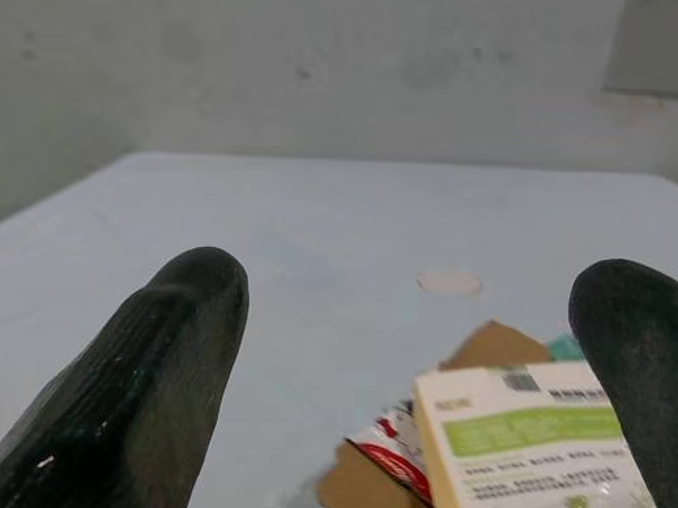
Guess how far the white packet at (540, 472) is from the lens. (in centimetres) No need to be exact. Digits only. 18
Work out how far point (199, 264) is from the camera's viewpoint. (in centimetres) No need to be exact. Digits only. 9
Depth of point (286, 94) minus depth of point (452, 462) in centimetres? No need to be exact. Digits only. 63
